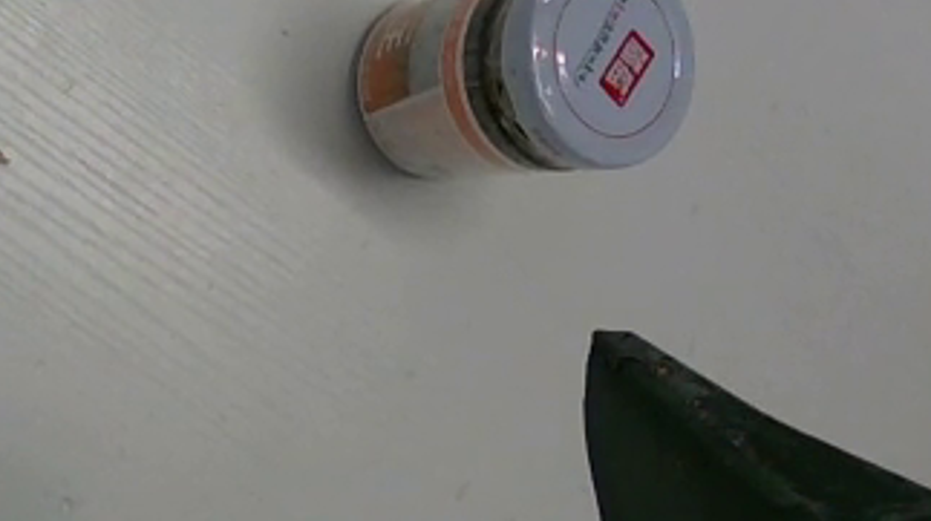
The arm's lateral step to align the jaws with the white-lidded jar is 68 mm to the right.
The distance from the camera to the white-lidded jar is 298 mm.
